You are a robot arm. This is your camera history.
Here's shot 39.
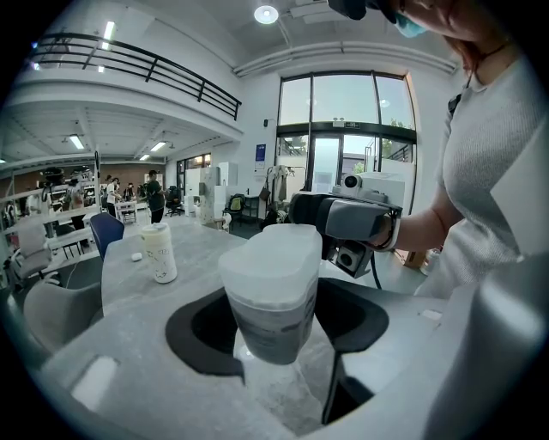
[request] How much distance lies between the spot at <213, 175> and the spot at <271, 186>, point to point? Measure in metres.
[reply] 1.81
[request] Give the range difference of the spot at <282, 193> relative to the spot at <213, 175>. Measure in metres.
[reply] -0.57
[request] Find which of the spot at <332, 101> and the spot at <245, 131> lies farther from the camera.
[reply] spot at <245, 131>
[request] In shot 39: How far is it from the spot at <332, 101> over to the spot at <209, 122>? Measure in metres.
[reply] 3.06
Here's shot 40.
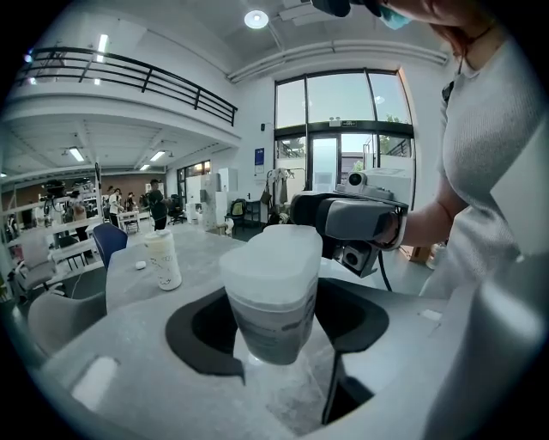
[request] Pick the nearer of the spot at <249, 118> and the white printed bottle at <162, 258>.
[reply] white printed bottle at <162, 258>
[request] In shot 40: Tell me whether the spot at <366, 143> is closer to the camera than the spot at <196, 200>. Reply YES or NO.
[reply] YES
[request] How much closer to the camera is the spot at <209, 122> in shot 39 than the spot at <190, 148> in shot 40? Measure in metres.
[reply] 1.34
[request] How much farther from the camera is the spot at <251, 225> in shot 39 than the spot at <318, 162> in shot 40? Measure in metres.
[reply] 0.53
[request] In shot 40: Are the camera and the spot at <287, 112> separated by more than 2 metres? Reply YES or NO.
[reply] YES
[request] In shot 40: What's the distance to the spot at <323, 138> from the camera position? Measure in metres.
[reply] 2.79
